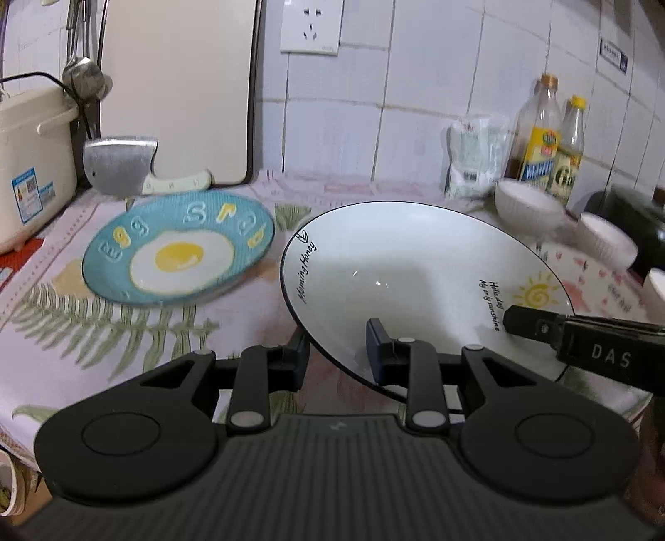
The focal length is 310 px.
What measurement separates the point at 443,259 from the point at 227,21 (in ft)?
1.368

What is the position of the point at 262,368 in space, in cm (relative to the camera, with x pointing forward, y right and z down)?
(8.6, -2.1, 3.2)

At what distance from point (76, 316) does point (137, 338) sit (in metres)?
0.081

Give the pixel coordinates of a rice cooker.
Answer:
(29, 167)

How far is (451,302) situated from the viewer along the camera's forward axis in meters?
0.208

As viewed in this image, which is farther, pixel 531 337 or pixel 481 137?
pixel 481 137

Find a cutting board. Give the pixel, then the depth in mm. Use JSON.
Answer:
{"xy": [179, 83], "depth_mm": 356}

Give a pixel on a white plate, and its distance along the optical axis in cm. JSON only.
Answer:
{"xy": [416, 266], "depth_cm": 22.8}

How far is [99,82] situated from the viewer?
31.4 cm

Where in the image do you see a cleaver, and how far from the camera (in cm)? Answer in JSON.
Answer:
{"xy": [121, 165], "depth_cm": 38.5}

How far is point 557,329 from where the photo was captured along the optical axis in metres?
0.138

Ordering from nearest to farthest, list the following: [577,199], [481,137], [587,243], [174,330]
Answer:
[174,330] < [587,243] < [481,137] < [577,199]

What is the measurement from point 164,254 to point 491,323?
11.95 inches

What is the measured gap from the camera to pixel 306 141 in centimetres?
47.2

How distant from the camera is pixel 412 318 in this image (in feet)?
0.637

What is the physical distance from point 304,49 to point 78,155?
0.413m

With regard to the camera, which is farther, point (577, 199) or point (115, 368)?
point (577, 199)

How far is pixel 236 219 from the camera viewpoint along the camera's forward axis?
0.336 metres

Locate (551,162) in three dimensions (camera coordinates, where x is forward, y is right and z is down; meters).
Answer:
(0.447, 0.391, -0.177)

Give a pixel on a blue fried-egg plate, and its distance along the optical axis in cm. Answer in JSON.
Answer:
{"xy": [179, 250], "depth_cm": 29.5}

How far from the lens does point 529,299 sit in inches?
7.76

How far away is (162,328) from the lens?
0.218 m
